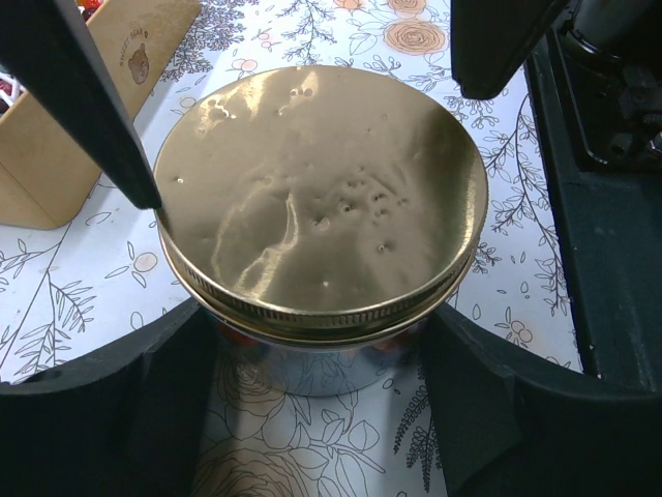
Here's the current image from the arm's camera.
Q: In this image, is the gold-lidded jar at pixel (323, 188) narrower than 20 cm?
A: yes
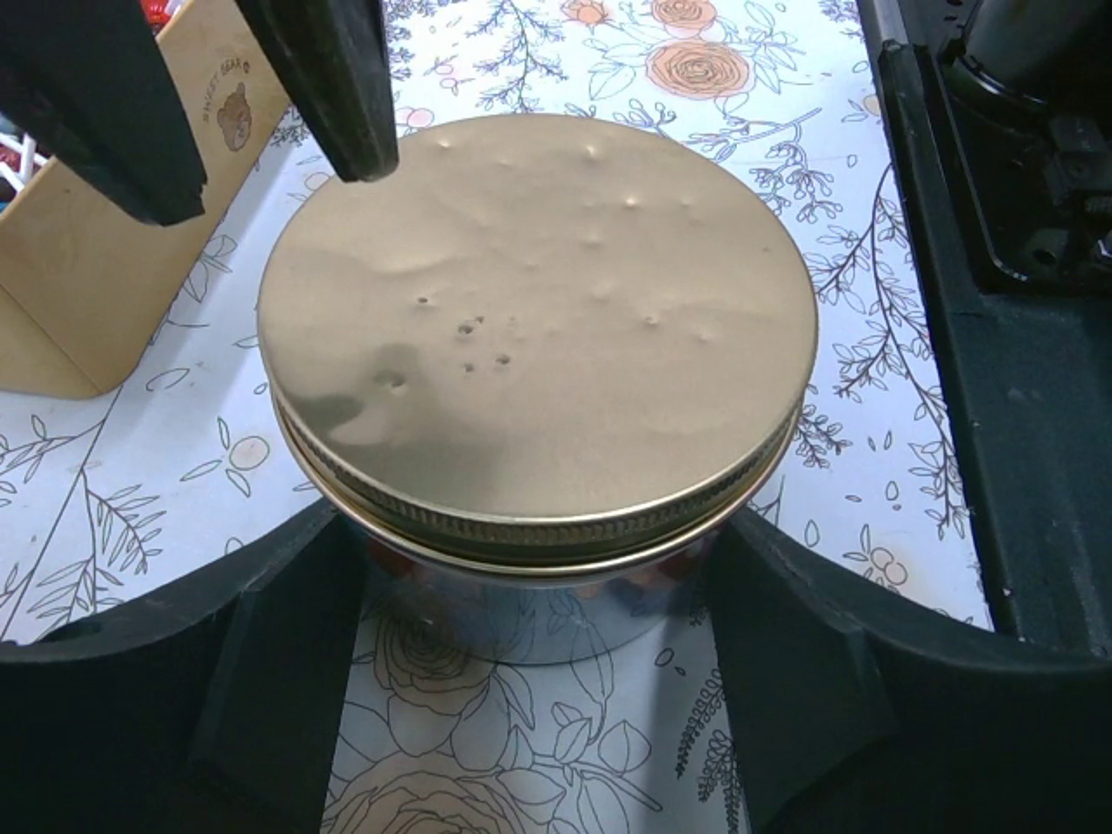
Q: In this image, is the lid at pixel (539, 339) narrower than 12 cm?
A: yes
